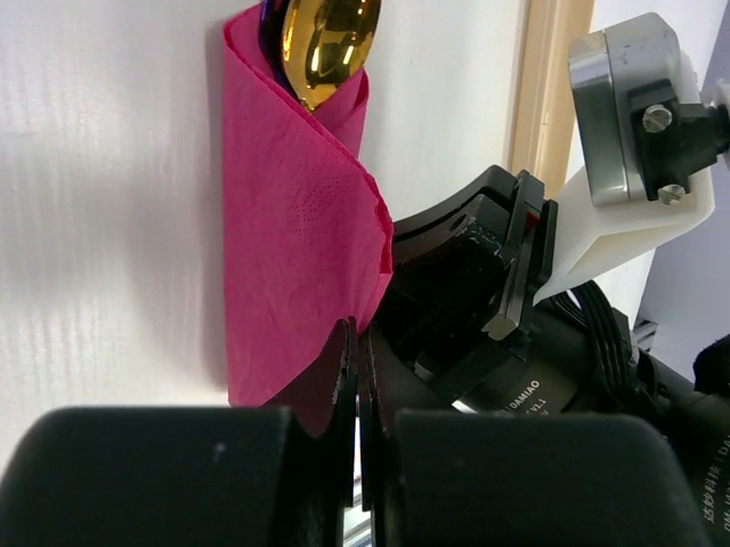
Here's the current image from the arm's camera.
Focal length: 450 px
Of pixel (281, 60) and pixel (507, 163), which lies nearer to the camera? pixel (281, 60)
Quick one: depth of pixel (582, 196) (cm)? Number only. 13.9
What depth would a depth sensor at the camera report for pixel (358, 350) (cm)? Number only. 11.8
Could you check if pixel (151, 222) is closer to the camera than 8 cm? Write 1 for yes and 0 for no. 0
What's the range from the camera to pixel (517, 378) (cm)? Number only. 15.4
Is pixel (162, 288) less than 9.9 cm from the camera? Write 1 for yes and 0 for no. 0
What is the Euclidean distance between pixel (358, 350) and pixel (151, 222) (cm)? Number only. 11.3
